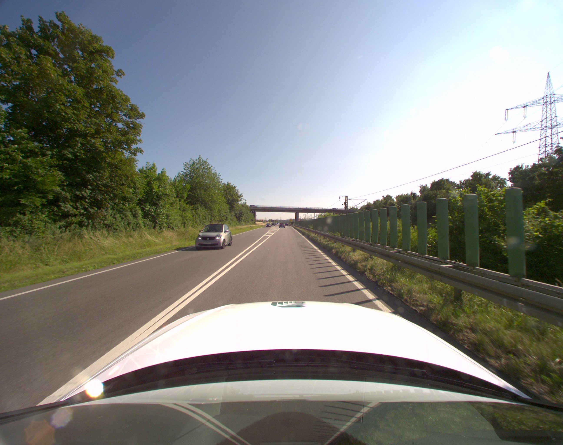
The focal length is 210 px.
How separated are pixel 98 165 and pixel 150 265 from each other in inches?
269

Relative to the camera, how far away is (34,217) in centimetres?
911

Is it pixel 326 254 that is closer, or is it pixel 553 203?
pixel 326 254

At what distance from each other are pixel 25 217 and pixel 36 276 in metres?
4.25

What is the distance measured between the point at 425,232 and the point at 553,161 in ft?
121

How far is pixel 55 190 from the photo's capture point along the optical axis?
914cm

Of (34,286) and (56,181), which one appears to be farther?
(56,181)

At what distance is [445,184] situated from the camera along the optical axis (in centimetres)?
5273

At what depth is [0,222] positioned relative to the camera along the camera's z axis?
8.80 metres

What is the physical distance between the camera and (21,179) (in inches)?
351

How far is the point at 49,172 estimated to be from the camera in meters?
9.06

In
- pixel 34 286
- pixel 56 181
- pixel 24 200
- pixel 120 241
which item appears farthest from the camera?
pixel 120 241

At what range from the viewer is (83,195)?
1072 centimetres

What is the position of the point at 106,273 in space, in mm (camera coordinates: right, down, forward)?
(-5925, 1696, 6996)

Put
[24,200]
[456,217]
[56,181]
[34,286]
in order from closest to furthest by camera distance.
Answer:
[34,286] < [456,217] < [24,200] < [56,181]

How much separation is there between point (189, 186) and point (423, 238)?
87.2 feet

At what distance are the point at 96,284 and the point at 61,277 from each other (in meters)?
2.07

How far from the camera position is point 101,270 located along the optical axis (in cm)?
724

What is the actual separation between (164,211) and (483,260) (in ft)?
64.1

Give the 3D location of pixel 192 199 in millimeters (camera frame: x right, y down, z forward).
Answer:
(-12849, -3035, 29205)

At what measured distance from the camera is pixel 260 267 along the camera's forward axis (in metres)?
7.41

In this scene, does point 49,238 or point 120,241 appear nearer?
point 49,238

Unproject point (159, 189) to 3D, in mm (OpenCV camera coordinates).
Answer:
(-9901, -2442, 16554)
